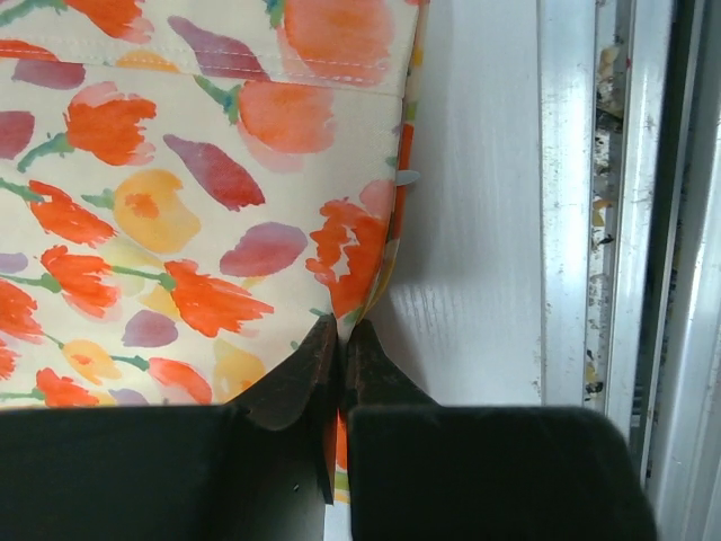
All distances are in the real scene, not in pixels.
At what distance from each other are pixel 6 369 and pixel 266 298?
0.434 feet

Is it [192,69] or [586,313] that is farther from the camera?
[586,313]

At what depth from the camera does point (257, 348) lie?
15.8 centimetres

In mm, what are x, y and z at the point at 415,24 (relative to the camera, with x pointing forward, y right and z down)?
(117, 14, -67)

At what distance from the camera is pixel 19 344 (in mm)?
178

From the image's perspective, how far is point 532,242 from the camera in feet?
0.464

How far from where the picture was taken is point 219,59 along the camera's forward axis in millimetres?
118

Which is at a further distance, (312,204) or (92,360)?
(92,360)

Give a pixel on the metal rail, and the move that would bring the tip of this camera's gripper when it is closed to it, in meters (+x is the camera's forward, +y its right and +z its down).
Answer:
(570, 225), offset (-0.012, 0.071, -0.032)

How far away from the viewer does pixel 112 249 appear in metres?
0.149

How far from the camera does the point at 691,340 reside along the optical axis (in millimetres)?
144

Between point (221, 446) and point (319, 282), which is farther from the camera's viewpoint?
point (319, 282)

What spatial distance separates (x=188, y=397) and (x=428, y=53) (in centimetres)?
15.1

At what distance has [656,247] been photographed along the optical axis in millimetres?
136

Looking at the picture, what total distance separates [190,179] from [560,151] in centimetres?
11.0

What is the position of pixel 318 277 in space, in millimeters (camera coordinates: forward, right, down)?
(140, -14, 0)

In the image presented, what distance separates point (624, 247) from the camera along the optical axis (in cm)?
13.8

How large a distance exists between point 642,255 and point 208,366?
15.5cm
